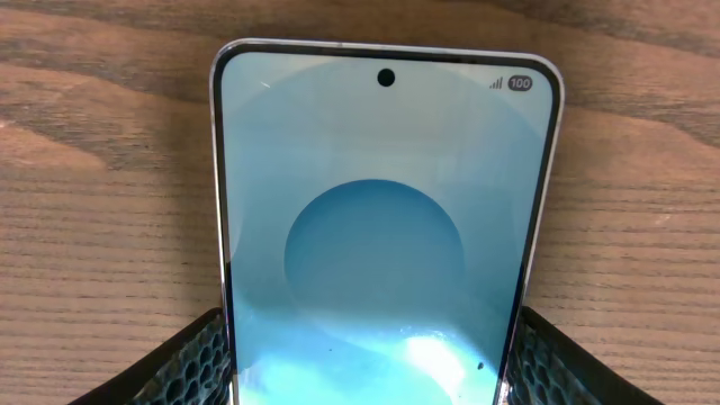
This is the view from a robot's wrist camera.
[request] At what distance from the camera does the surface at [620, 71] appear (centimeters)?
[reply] 7.8 centimeters.
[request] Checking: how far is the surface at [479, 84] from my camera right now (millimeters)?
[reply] 70 millimeters.
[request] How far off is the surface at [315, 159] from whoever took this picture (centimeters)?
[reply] 7.4 centimeters.
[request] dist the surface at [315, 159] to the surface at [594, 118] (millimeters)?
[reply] 62 millimeters.
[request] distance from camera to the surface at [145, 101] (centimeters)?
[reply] 8.0 centimeters.
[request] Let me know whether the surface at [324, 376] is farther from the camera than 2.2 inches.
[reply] Yes.
